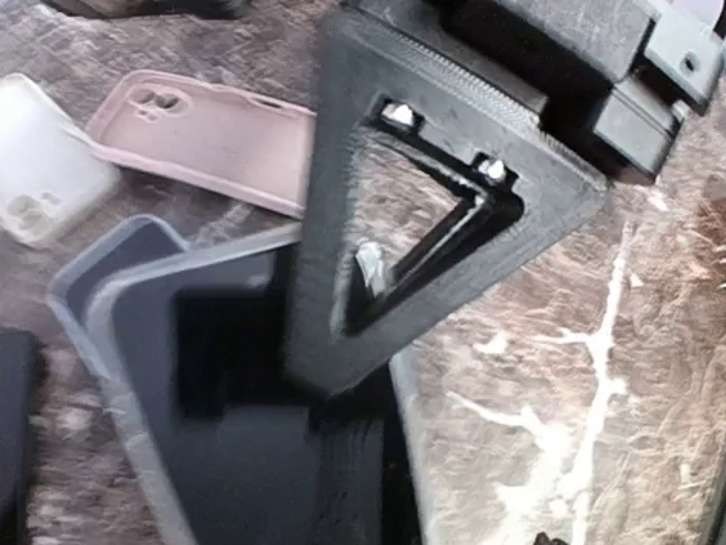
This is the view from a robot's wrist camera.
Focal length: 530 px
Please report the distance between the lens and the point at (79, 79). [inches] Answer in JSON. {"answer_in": 13.1}
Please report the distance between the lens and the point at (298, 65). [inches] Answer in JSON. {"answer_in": 14.1}
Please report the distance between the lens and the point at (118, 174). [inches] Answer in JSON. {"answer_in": 11.6}
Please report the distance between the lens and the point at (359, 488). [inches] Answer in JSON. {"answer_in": 5.3}
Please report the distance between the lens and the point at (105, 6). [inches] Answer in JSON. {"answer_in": 3.9}
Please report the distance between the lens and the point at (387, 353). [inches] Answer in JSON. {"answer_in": 4.6}
